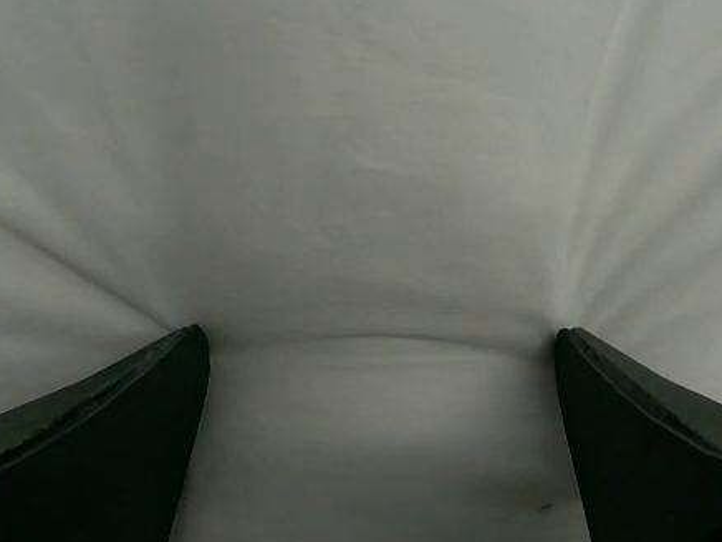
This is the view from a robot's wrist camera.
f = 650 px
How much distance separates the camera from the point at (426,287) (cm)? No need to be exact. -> ~14 cm.
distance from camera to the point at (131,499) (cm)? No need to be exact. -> ~11 cm.
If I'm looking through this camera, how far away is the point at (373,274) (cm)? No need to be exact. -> ~14 cm.
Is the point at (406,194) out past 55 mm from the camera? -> Yes.
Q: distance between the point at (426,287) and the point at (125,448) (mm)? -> ~67 mm.
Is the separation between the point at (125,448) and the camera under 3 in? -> No.
